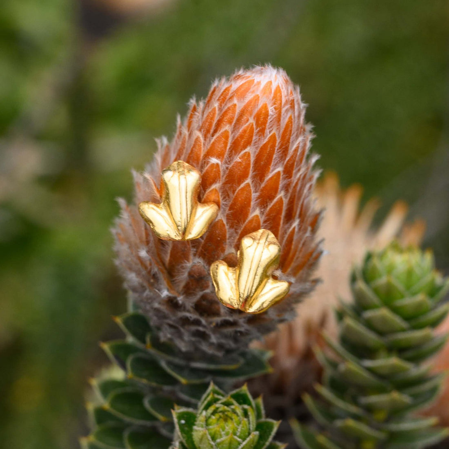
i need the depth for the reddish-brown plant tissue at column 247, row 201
11.2 centimeters
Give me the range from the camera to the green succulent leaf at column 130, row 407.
13.7 centimeters
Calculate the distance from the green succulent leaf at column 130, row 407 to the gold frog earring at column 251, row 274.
4.2 centimeters
